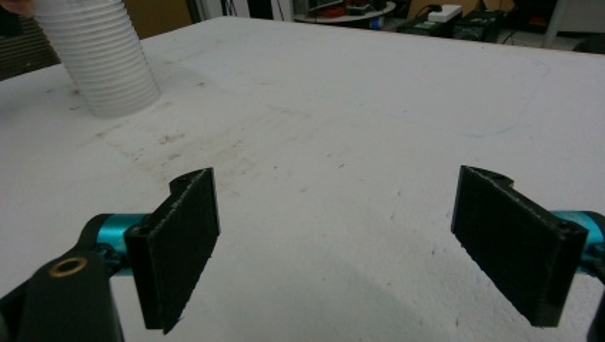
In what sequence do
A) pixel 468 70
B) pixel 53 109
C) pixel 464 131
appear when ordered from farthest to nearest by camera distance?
pixel 53 109 → pixel 468 70 → pixel 464 131

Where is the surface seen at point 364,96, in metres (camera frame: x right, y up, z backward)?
(0.057, 0.068, -0.279)

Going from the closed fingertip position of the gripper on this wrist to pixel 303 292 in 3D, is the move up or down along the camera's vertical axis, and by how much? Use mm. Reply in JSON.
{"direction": "down", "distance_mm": 45}

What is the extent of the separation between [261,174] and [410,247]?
0.102 metres

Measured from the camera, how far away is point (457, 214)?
0.323ft

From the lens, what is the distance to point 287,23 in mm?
522

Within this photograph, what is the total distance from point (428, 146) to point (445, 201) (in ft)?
0.176

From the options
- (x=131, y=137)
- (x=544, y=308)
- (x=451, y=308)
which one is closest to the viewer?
(x=544, y=308)

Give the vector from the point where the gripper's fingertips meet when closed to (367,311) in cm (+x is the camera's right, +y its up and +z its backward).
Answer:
(1.8, -4.9, -1.3)

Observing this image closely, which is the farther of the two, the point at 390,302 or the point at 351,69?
the point at 351,69

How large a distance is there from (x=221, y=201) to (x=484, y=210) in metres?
0.142

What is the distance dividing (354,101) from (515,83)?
0.142m

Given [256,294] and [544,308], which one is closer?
[544,308]

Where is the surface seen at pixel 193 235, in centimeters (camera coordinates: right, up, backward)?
(-2.9, -1.7, -8.2)

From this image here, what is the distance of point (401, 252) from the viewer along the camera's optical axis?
0.146 meters

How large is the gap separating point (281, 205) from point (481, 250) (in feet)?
0.366

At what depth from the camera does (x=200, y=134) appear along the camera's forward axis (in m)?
0.256

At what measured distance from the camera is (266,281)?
14.1cm

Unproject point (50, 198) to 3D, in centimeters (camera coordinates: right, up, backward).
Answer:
(-17.0, -1.8, -20.8)

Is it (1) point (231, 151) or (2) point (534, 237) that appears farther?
(1) point (231, 151)

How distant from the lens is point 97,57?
271 mm

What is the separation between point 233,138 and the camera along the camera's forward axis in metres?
0.244

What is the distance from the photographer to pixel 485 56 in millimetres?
327

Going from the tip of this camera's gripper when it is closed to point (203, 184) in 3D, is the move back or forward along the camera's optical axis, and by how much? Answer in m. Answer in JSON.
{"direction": "back", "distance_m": 0.021}

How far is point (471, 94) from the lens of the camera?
0.859ft

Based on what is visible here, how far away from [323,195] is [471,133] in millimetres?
119

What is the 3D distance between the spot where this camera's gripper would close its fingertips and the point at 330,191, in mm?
72
